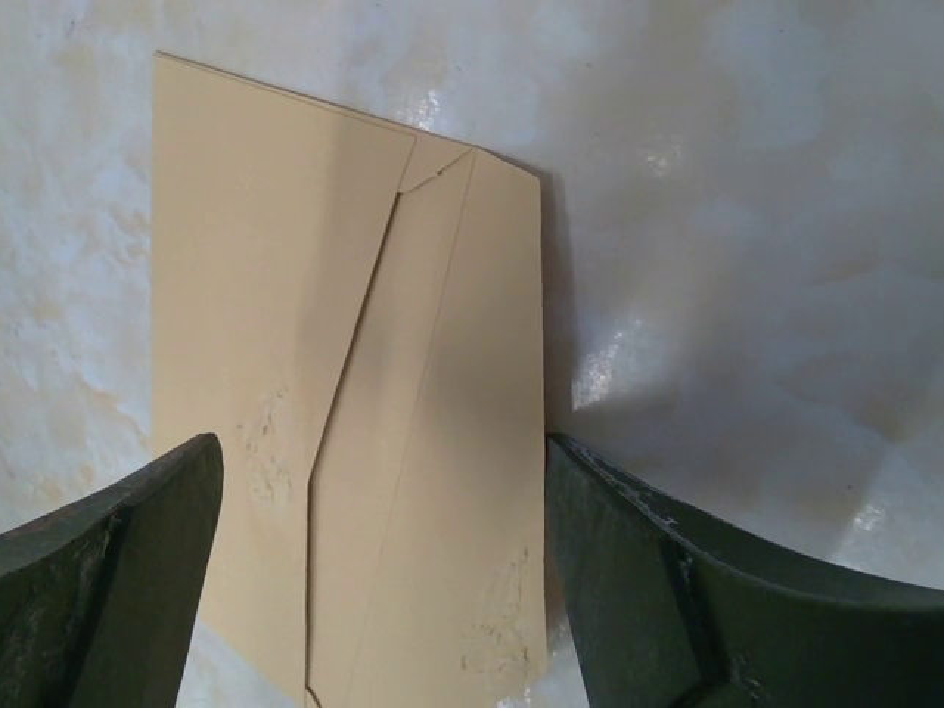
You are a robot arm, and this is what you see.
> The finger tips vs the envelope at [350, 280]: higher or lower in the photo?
lower
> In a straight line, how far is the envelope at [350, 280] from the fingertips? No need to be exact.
roughly 48 mm
